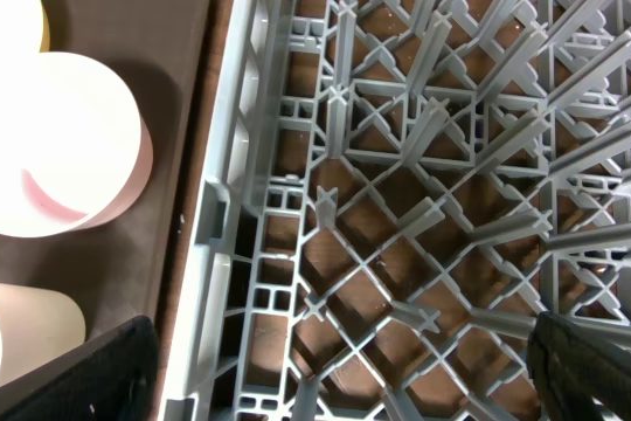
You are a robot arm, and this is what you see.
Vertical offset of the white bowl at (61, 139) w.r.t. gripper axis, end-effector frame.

Roughly 0.4 centimeters up.

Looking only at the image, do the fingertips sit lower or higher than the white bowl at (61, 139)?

The fingertips are lower in the image.

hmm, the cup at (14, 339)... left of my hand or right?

The cup at (14, 339)? left.

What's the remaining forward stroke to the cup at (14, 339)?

Around 6.7 centimeters forward.

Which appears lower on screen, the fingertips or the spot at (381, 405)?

In the picture, the spot at (381, 405) appears lower than the fingertips.

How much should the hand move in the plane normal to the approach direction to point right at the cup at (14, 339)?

Move the gripper 15.7 centimeters left and 6.3 centimeters down.

